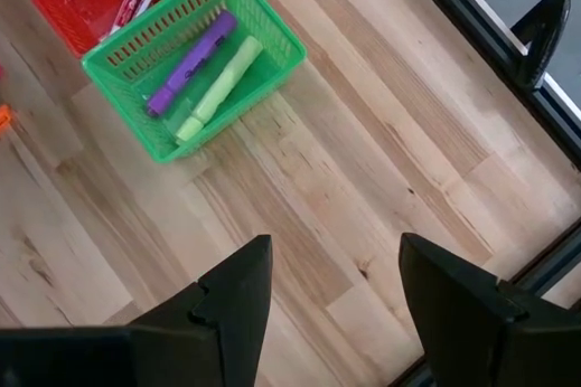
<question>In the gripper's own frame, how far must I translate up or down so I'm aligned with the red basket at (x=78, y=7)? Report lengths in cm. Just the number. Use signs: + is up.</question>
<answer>10</answer>
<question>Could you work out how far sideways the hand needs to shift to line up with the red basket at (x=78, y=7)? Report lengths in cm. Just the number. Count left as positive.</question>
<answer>23</answer>
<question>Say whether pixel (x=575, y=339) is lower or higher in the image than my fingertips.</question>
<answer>lower</answer>
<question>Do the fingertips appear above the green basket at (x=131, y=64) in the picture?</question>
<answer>no</answer>
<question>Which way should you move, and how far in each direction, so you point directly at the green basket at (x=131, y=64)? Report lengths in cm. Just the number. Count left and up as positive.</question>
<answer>[17, 4]</answer>
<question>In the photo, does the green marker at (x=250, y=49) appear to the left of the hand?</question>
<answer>yes</answer>
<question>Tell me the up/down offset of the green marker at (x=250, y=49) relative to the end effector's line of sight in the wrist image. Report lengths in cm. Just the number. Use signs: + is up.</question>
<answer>6</answer>
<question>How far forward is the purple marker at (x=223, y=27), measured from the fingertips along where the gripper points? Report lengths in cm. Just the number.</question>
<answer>27</answer>
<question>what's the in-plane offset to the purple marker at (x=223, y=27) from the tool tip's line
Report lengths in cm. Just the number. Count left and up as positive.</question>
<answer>[9, 8]</answer>
